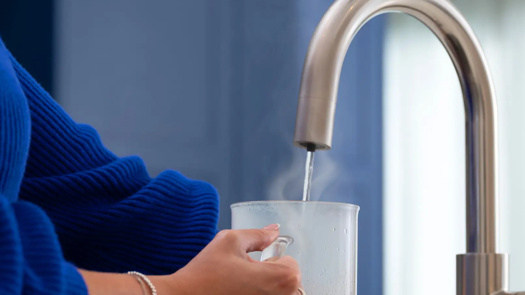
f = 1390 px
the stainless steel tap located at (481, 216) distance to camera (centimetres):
110.2
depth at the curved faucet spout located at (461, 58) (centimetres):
111.6
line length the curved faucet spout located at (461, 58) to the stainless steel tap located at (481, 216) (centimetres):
12.9
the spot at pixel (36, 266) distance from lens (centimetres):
86.5
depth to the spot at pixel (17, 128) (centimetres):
95.3
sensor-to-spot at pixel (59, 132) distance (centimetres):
115.8
